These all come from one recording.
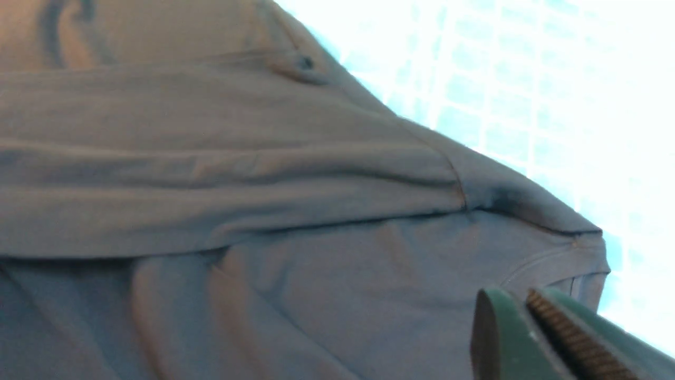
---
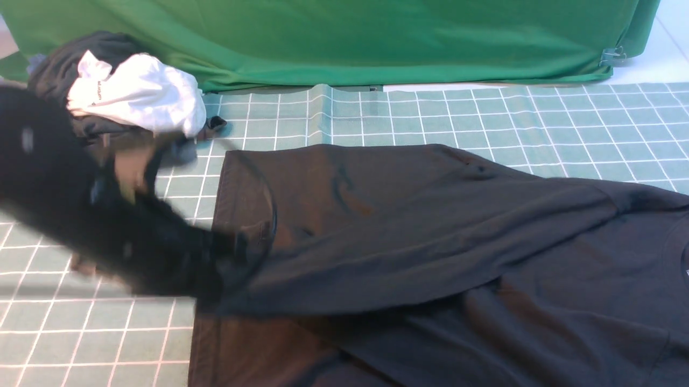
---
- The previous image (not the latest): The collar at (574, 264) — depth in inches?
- 16.7 inches
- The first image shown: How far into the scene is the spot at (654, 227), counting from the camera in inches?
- 18.3 inches
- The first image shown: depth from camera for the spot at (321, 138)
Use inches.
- 16.1 inches
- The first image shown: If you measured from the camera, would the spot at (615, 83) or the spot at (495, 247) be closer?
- The spot at (495, 247)
